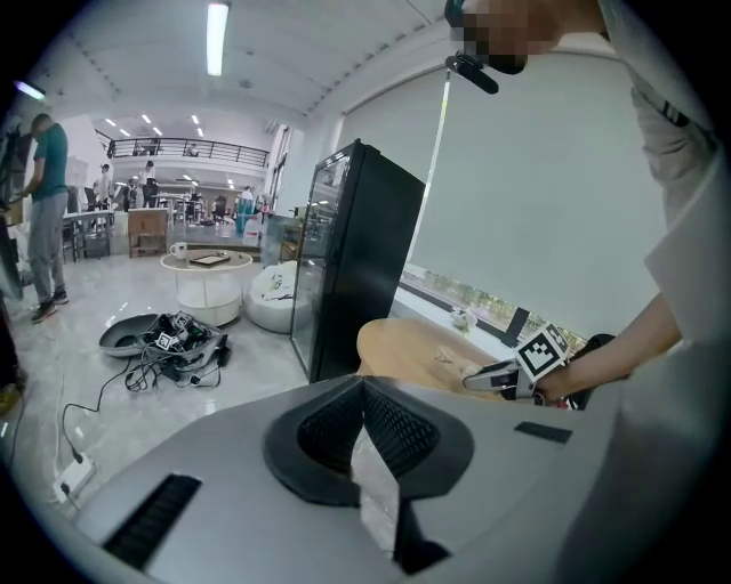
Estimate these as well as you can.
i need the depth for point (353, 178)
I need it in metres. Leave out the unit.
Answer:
0.506
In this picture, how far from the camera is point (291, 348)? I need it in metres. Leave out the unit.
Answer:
1.015
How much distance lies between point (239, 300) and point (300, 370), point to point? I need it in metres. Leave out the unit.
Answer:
0.676
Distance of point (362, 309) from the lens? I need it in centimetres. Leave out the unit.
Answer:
76.5
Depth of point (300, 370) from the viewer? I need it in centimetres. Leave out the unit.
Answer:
87.6
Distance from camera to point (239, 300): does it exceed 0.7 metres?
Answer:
yes
